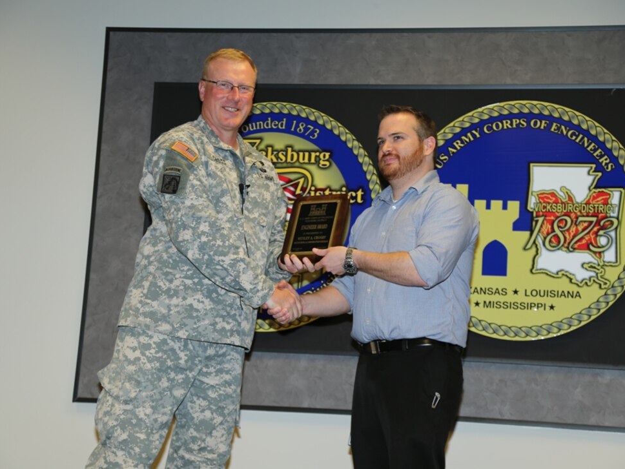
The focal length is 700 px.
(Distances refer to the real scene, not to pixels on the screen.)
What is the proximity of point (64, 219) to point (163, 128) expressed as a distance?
0.69 m

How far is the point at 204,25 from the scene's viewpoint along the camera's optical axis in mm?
3630

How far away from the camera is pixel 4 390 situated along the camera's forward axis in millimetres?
3452

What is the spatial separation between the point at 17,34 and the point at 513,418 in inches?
124

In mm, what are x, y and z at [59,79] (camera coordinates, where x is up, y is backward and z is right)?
(808, -3636, -1324)

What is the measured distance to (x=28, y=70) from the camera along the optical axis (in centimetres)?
365

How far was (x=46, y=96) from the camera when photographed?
362 cm

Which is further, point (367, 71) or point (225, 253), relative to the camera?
point (367, 71)

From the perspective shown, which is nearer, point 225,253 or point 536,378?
point 225,253

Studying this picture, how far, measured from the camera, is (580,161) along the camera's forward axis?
3.26 meters

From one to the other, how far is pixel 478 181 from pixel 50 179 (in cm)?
213

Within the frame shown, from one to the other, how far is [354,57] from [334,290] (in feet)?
4.14

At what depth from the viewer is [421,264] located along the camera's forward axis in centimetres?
241

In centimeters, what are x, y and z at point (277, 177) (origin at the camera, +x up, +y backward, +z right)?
(25, -308, -15)

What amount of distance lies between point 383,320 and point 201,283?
2.17ft

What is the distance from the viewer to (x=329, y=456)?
3.30 m

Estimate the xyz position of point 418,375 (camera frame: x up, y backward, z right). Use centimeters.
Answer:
(-47, -236, 36)

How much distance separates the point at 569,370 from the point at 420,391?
1192 mm

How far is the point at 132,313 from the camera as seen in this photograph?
242cm

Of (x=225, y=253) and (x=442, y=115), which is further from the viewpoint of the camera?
(x=442, y=115)

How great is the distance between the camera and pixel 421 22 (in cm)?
352
